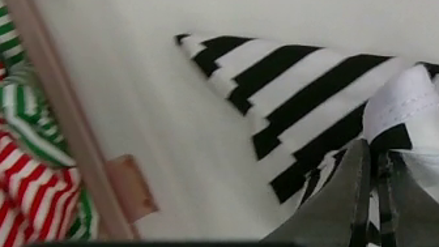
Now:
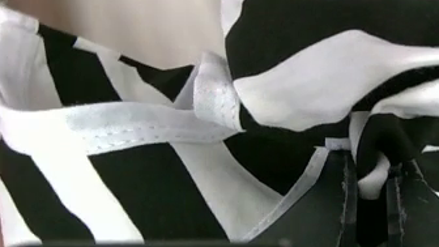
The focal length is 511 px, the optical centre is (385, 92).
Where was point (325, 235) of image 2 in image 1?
on the gripper
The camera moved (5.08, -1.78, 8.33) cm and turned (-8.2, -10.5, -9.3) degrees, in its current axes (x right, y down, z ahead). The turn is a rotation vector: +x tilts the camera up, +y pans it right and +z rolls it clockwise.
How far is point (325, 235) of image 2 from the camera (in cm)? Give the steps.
Same point in image 1: it moves with the camera, so can't triangulate
Estimated depth ≈ 8.3 cm
